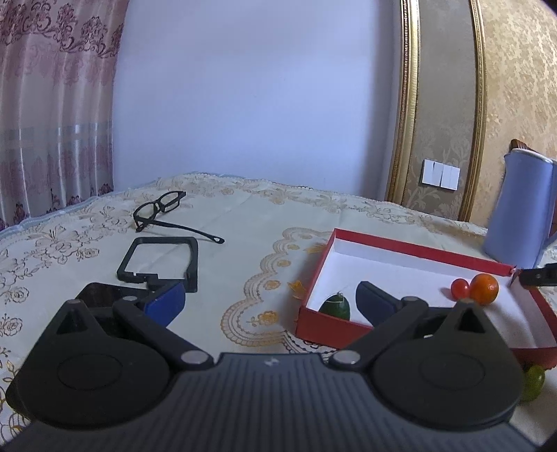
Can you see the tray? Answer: yes
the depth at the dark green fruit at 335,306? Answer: 19.4cm
